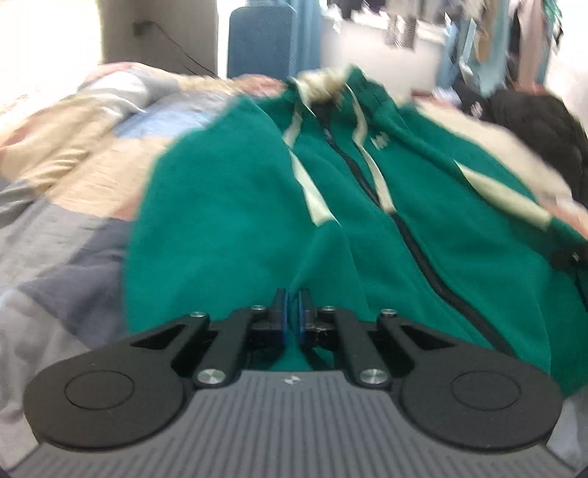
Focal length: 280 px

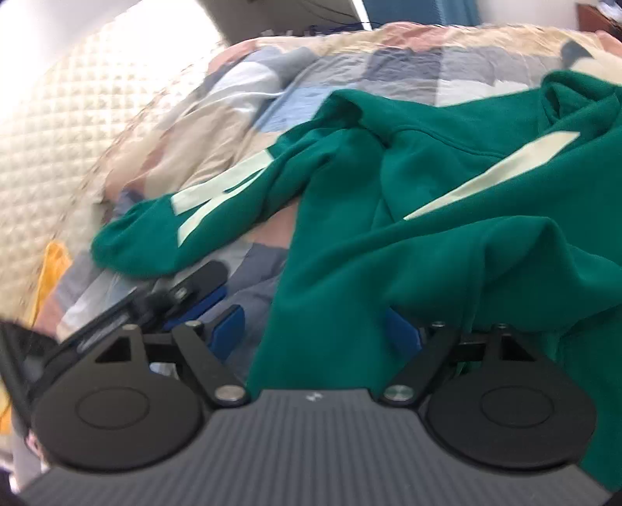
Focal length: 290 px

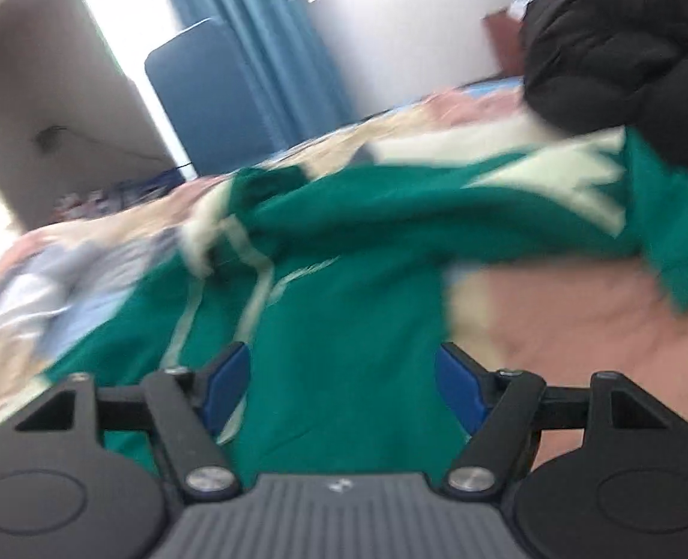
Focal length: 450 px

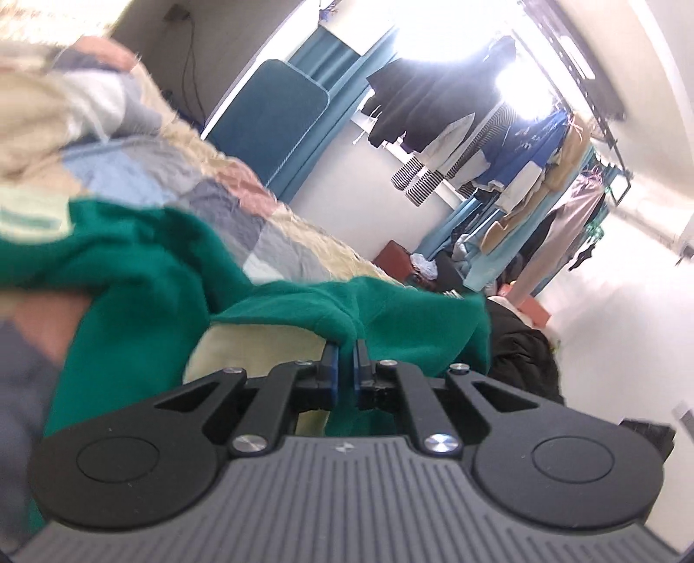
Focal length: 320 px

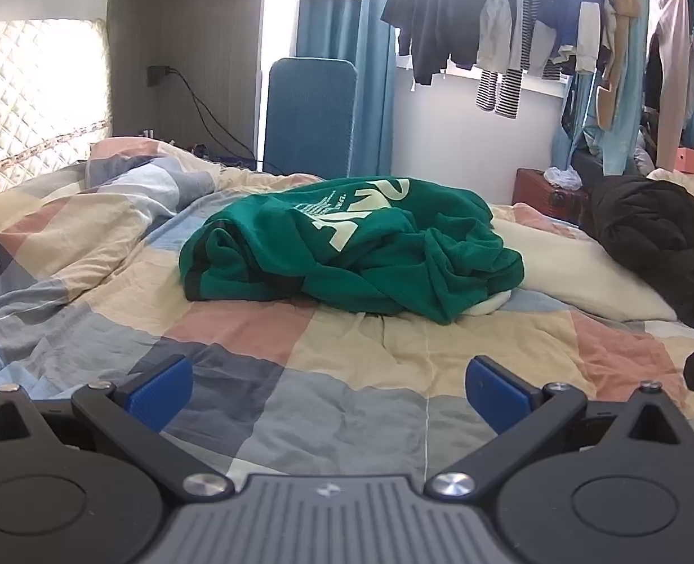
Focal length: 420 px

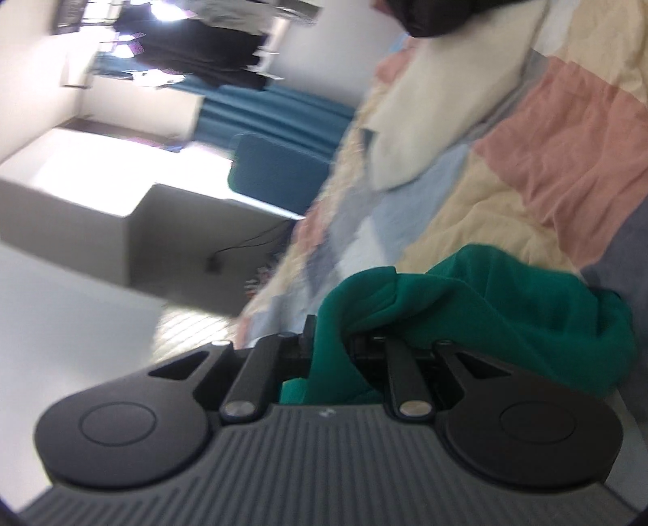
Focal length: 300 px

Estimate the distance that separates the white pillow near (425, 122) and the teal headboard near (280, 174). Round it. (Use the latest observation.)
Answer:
1.26 m
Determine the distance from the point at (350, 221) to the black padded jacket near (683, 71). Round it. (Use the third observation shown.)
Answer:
0.42 m
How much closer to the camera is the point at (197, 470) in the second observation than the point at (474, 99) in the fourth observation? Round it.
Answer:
1.49 m
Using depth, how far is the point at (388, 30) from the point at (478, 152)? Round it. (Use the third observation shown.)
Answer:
2.33 m
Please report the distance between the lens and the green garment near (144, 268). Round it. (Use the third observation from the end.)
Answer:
0.29 m
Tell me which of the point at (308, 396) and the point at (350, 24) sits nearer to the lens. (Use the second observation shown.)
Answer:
the point at (308, 396)
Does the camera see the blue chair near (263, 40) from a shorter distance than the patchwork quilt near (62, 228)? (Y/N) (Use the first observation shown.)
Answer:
N
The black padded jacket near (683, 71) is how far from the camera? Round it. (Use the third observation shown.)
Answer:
0.34 m
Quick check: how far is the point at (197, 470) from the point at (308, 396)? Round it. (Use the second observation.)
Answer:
0.03 m
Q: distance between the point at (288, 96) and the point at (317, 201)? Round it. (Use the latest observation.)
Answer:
1.54 m
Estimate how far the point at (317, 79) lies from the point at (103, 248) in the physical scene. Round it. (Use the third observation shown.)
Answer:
1.92 m
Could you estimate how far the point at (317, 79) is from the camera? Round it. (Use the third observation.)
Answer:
2.47 m
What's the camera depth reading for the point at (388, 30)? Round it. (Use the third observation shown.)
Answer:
2.40 m
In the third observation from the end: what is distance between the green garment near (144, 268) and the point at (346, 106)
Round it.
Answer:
2.43 m
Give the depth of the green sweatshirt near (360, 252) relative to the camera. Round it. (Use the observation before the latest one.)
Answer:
0.75 m
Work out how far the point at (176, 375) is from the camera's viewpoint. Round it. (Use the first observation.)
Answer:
0.06 m
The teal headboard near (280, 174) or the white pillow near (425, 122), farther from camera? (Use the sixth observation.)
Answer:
the teal headboard
